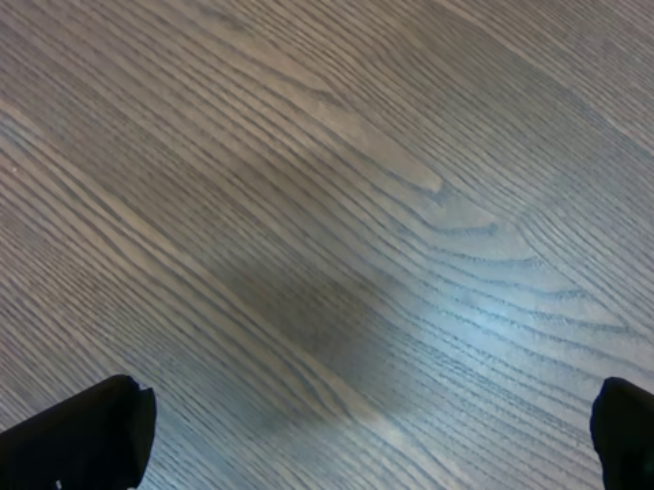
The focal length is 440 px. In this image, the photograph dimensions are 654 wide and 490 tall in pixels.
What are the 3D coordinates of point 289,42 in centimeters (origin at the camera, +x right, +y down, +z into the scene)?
(-2.2, -11.8, 26.0)

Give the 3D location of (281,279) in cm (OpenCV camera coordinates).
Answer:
(-2.5, 1.9, 24.8)

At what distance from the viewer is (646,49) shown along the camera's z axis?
0.25 metres

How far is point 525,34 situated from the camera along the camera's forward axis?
25.5 cm

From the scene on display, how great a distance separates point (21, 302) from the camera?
9.89 inches

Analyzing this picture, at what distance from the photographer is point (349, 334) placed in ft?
0.80

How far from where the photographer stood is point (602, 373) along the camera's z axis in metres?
0.24

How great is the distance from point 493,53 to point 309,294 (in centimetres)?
17.8

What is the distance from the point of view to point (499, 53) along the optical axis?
25.5cm

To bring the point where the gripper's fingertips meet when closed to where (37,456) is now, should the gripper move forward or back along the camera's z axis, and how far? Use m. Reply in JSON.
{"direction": "back", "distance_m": 0.021}

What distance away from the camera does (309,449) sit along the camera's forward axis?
0.24 m

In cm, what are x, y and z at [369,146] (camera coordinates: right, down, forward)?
(2.5, -5.7, 25.3)

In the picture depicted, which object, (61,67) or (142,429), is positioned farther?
(61,67)

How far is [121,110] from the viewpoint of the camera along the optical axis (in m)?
0.26

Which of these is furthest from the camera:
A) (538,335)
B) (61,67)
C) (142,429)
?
(61,67)

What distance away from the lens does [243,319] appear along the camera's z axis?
24.7cm

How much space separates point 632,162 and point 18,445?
29.8 centimetres

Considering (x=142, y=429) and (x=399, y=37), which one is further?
(x=399, y=37)

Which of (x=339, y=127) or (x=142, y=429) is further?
(x=339, y=127)

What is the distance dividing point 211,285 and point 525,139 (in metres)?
0.20

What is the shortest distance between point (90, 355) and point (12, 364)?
0.04 metres

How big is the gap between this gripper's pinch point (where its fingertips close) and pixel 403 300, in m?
0.15

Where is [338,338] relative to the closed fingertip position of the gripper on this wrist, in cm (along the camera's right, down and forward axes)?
(0.1, 1.7, 14.9)

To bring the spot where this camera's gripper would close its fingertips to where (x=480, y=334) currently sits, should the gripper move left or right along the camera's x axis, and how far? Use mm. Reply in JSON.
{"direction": "right", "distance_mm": 80}

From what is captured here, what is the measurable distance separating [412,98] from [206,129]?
12.0cm

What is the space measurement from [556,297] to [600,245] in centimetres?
4.0

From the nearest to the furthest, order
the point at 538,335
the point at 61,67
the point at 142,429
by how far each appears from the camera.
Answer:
the point at 142,429 → the point at 538,335 → the point at 61,67
